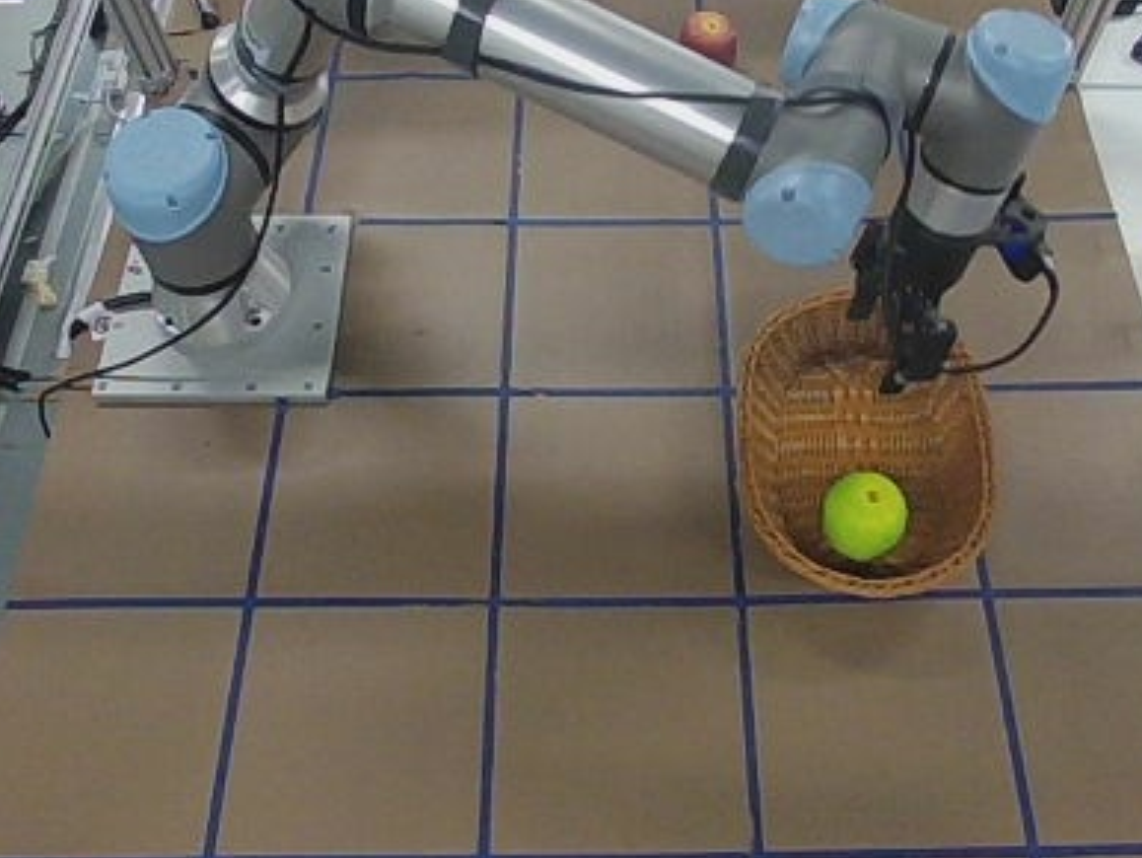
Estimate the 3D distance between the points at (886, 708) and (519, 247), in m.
0.658
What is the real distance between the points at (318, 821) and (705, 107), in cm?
68.7
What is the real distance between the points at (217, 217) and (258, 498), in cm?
28.4
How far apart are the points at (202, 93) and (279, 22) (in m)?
0.168
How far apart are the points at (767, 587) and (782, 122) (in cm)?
50.4
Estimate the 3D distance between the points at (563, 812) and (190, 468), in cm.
52.8
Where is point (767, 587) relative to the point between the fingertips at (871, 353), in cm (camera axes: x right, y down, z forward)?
-8.6, 22.4, 6.4
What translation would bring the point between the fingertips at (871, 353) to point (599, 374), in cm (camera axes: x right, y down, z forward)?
-25.3, 0.7, 19.0
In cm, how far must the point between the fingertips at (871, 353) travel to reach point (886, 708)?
32.8
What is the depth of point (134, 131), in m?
1.041
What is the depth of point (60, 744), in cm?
100.0
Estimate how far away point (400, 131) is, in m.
1.380
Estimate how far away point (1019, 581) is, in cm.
107.1
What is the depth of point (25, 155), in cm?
226.2
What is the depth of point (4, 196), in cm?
219.2
